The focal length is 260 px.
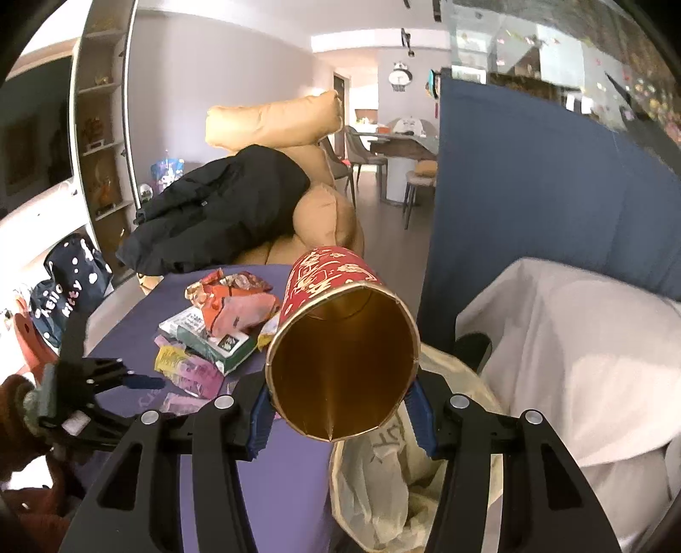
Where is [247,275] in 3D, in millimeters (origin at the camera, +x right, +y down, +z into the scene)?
(-192, -21, 522)

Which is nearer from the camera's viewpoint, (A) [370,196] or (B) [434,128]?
(B) [434,128]

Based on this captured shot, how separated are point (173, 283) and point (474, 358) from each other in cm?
72.5

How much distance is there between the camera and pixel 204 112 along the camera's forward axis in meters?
1.922

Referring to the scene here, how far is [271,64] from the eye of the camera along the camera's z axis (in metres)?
2.467

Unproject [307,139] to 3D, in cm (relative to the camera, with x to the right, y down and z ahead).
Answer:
(-14.5, -63.6, 101.6)

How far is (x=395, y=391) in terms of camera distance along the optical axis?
0.327 feet

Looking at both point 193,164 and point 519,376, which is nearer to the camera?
point 519,376

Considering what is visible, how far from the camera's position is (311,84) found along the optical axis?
3410 mm

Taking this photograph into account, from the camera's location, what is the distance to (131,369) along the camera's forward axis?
329mm

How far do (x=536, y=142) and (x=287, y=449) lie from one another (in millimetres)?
526

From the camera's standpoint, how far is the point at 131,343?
0.382 meters

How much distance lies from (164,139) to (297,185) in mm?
1883

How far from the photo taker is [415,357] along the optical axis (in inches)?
3.56

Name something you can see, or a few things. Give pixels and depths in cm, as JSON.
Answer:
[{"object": "pale yellowish bag", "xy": [383, 480], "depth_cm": 21.9}, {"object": "black jacket", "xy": [216, 204], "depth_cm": 74.4}, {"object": "blue screen", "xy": [532, 191], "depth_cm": 31.2}, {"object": "tan sofa", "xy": [276, 123], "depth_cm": 95.2}, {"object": "red-and-gold paper cup", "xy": [340, 340], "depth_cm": 14.2}]

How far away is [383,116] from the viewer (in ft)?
11.605

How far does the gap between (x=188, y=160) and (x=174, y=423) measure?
264.9 centimetres
